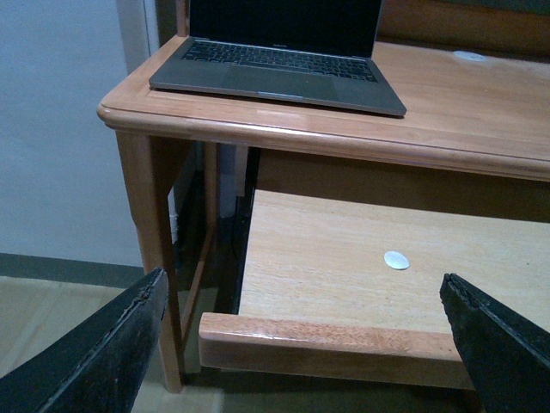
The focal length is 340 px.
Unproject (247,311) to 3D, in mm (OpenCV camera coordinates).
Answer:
(-21, 78, 270)

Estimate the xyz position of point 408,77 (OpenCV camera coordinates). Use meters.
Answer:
(0.206, -0.205, 0.523)

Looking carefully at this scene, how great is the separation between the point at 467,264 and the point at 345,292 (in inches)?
5.49

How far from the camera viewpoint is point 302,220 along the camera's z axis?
1.192 ft

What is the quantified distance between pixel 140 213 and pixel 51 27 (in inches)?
15.27

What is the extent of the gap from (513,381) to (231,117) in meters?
0.323

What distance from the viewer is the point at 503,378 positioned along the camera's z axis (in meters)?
0.073

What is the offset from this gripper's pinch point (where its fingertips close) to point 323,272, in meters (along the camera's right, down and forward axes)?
(0.036, 0.034, 0.210)

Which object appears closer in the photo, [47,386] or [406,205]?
[47,386]

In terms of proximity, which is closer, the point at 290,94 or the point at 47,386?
the point at 47,386

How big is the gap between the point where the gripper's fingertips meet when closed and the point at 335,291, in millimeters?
205

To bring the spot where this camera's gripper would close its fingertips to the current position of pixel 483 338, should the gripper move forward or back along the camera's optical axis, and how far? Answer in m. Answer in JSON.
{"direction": "back", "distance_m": 0.021}

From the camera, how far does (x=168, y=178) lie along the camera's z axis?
45.3 centimetres

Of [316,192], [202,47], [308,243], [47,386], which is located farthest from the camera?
[202,47]

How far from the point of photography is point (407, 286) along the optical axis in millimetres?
310

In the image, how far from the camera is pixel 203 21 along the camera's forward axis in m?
0.520

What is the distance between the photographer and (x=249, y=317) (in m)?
0.249

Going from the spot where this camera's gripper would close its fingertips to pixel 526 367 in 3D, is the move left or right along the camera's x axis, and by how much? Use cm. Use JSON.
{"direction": "right", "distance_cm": 4.2}

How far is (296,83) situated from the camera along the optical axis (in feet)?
1.372

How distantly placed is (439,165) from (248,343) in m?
0.270

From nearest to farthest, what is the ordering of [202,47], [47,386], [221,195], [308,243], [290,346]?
[47,386], [290,346], [308,243], [202,47], [221,195]

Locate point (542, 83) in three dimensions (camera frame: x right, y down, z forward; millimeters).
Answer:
(462, -221, 586)

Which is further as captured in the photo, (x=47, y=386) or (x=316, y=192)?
(x=316, y=192)

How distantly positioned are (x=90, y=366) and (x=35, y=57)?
28.21 inches

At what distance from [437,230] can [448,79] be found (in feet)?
0.961

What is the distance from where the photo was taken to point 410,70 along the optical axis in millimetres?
556

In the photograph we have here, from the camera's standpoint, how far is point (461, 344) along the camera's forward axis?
0.085 meters
